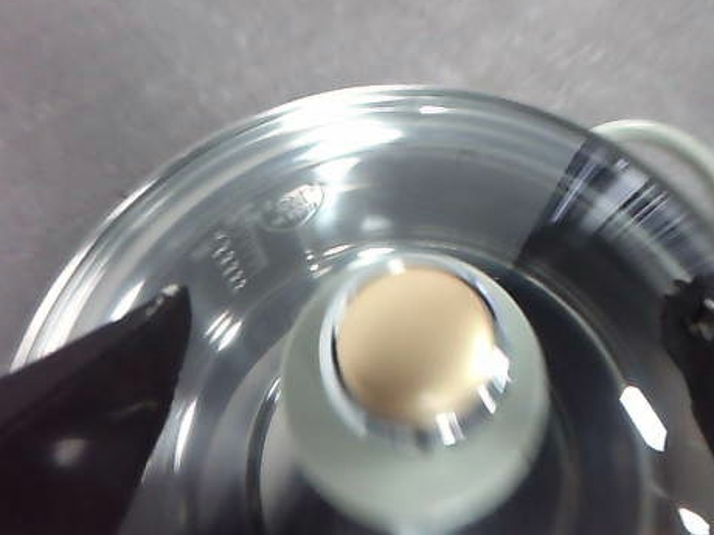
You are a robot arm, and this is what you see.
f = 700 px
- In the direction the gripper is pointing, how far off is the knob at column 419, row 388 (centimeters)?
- I'd say 2.4 centimeters.
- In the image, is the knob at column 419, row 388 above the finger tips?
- No.
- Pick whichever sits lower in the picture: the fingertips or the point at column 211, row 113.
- The fingertips are lower in the picture.
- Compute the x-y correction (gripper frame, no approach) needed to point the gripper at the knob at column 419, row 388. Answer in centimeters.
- Go 0.2 centimeters to the left and 3.7 centimeters down.
